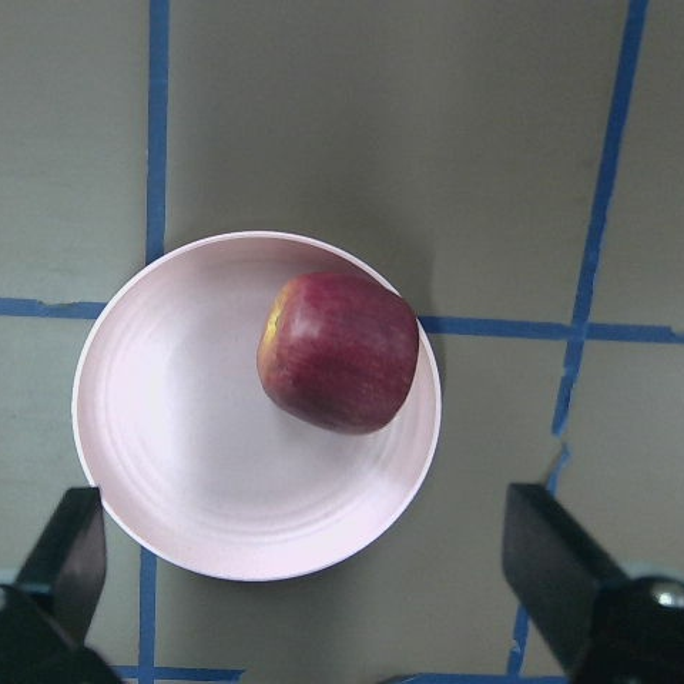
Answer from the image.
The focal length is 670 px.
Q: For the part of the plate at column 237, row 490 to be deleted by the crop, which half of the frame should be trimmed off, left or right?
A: left
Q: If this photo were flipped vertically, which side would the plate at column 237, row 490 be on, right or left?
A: left
